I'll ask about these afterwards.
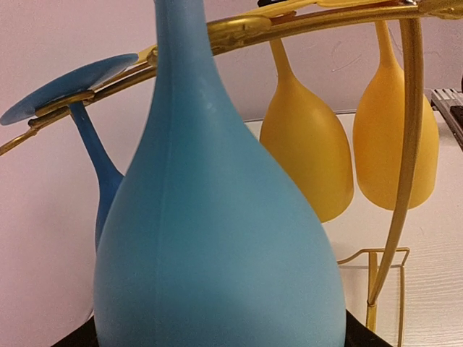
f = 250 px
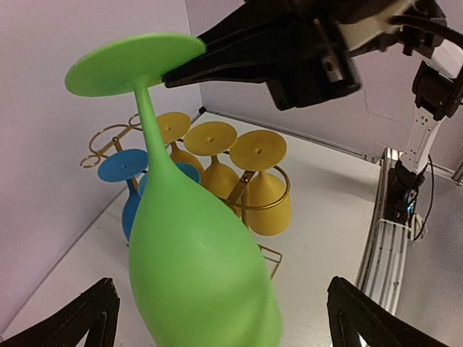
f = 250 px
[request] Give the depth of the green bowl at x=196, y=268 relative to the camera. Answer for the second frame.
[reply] 0.095 metres.
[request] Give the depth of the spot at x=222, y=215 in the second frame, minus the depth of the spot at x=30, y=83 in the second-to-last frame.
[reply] -0.213 metres.
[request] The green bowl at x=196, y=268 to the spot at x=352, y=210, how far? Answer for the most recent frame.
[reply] 0.637 metres.
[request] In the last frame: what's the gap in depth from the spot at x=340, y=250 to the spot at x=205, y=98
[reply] 0.462 metres.
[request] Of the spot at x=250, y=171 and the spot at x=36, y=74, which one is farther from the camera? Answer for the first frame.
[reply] The spot at x=36, y=74.
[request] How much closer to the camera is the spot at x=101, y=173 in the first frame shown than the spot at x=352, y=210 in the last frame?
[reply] 0.503 metres.
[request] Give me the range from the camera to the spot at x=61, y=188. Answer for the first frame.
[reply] 0.394 metres.
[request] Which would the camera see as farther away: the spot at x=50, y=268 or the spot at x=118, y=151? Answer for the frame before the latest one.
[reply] The spot at x=118, y=151.
